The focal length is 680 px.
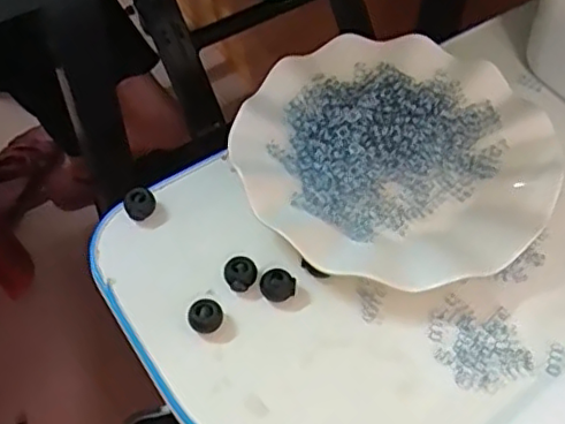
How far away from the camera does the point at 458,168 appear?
1.360 ft

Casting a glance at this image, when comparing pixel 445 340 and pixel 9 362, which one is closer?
pixel 445 340

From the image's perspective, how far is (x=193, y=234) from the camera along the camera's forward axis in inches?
15.48

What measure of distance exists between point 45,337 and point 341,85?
0.77m

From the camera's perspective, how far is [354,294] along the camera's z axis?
0.37 m

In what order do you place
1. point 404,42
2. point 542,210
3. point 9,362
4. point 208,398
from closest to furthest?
point 208,398 → point 542,210 → point 404,42 → point 9,362

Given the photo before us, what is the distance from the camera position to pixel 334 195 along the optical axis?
39.8cm

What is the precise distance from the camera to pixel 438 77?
447mm

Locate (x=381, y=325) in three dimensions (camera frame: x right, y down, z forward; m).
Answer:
(0.053, 0.060, 0.362)

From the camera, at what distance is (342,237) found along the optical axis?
0.38m

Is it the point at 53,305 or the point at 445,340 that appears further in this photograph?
the point at 53,305

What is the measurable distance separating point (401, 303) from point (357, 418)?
6.8cm

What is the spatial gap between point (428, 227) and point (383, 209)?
0.03 meters

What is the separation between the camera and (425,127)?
0.42 metres

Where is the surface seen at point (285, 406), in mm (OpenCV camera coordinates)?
(2, 96, 336)

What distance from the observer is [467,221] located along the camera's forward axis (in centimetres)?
39.4

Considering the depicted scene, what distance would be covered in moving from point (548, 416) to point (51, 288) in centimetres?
89.3

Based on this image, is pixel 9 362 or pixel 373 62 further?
pixel 9 362

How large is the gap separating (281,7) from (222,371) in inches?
14.16

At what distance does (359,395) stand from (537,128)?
19.8 cm

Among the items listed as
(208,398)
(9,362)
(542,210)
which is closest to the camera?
(208,398)

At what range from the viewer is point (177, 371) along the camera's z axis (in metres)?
0.34

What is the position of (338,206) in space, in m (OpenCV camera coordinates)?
(0.033, -0.003, 0.395)
